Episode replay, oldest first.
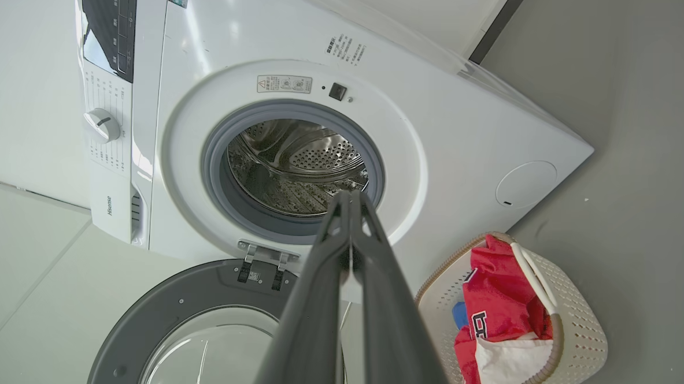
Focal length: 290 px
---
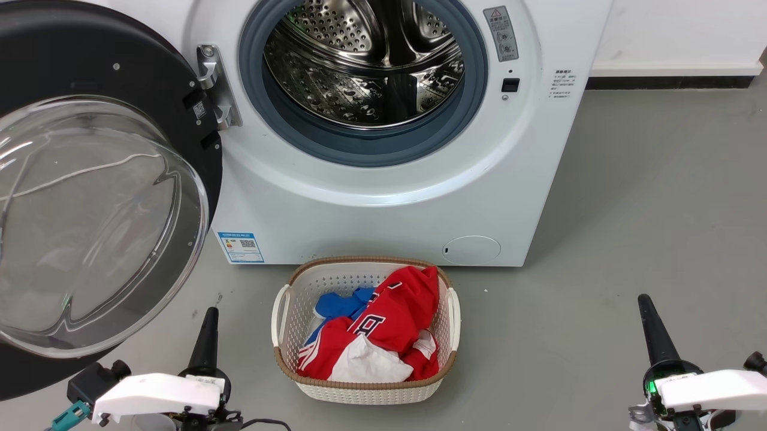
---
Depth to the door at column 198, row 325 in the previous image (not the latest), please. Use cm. 55.3cm or so.
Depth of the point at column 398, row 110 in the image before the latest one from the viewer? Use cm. The point at column 398, row 110 in the image before the latest one sits about 43.8cm away.
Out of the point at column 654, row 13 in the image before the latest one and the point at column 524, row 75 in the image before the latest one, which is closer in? That would be the point at column 654, row 13 in the image before the latest one.
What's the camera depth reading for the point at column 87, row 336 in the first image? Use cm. It's roughly 98.5cm from the lens.
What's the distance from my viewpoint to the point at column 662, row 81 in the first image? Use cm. It's roughly 43.1cm from the lens.
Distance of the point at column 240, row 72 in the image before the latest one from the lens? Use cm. The depth is 40.5cm.
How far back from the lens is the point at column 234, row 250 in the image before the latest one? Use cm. About 66.1cm.
